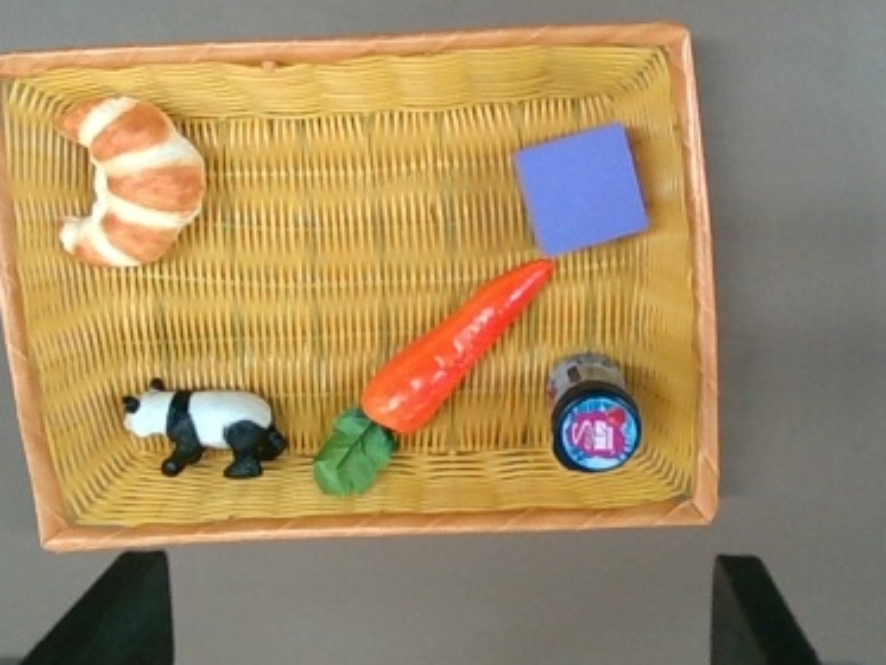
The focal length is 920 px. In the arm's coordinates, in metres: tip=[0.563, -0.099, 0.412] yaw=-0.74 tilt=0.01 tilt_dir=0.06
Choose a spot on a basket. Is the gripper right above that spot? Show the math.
Basket: pixel (362, 205)
Going straight down, the gripper lands at: (480, 313)
Error right in the image ≈ -0.071 m
Error up in the image ≈ 0.065 m
Image right, in the arm's axes = (cos(yaw), sin(yaw)) = (cos(-0.74), sin(-0.74)) = (0.738, -0.674)
Image up, in the arm's axes = (-sin(yaw), cos(yaw)) = (0.674, 0.738)
Move = error right × image right + error up × image up = -0.071 × (0.738, -0.674) + 0.065 × (0.674, 0.738) = (-0.009, 0.096) m
New position = tip + move = (0.563, -0.099) + (-0.009, 0.096) = (0.554, -0.003) m
Distance to move = √((-0.009)² + 0.096²) = 0.096 m
Lined up (within 0.02 m)? 0.096 ≥ 0.02, so no
